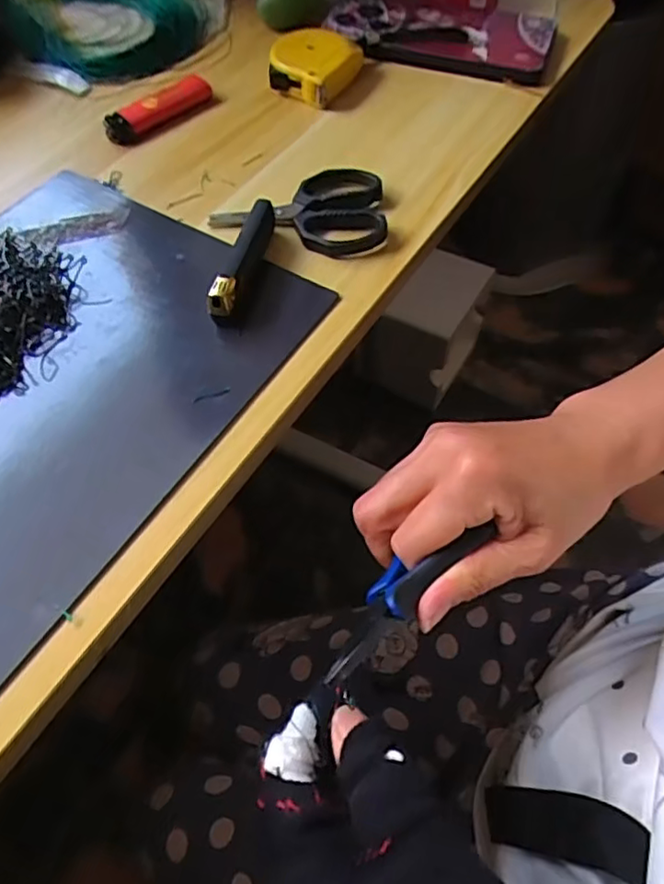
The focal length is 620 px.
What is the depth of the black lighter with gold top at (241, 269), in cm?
32.6
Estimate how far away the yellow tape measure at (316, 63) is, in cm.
42.4
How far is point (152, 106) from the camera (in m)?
0.40
